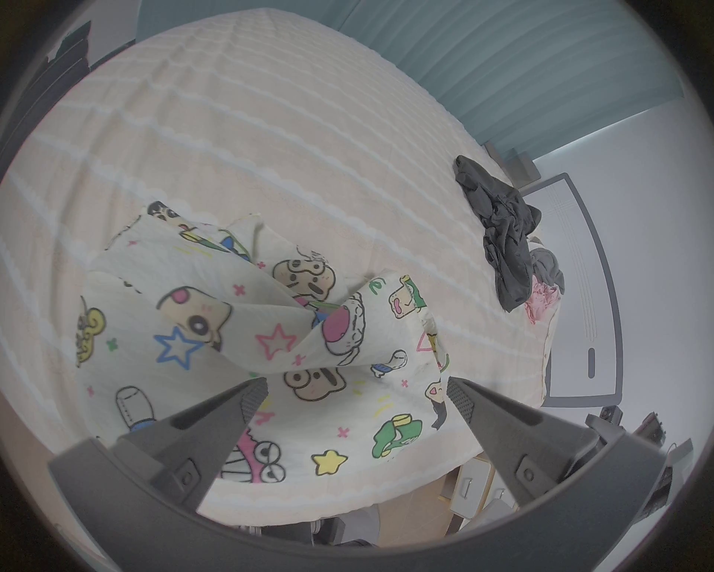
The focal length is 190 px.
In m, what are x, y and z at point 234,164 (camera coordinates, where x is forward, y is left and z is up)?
(0.161, 0.129, 0.129)

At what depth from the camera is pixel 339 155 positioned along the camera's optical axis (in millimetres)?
242

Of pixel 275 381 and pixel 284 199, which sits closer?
pixel 275 381

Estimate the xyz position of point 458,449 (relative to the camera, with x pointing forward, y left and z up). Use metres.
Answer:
(0.253, -0.181, -0.290)

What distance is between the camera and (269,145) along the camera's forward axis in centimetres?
18.7

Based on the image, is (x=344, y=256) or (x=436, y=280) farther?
(x=436, y=280)

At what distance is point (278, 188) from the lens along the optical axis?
18.4cm

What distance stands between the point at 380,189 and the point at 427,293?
16.9 centimetres

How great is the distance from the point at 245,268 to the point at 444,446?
0.36 meters

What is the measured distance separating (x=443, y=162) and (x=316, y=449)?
0.62m

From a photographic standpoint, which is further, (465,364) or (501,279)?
(501,279)

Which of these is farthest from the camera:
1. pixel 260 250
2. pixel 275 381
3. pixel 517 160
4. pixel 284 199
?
pixel 517 160

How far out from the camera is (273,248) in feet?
0.56

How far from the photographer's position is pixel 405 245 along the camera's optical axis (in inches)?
10.58

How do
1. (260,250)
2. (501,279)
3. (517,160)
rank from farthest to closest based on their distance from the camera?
(517,160) → (501,279) → (260,250)

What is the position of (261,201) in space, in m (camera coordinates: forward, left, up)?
(0.172, 0.095, 0.085)

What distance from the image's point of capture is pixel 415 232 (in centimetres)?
28.9

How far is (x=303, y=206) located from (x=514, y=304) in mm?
512

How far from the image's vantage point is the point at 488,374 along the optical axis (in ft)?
1.11

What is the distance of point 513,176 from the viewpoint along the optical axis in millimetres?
1141

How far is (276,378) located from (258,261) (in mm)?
100

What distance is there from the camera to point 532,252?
61.3 centimetres

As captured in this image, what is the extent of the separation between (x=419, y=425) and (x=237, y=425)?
140mm
